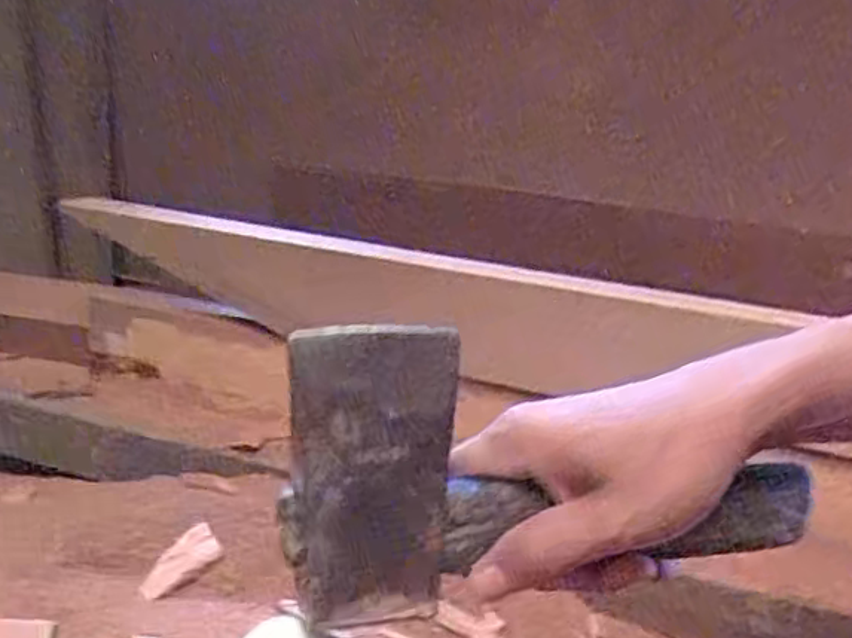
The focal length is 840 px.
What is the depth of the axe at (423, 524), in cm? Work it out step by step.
Edges: (284, 558), (808, 470)
Real span ≈ 21.5 cm
Span in pixels = √((808 - 284)² + (558 - 470)²) = 531 px
Depth = focal length · real span / span in pixels = 840 · 21.5 / 531 = 34.0 cm
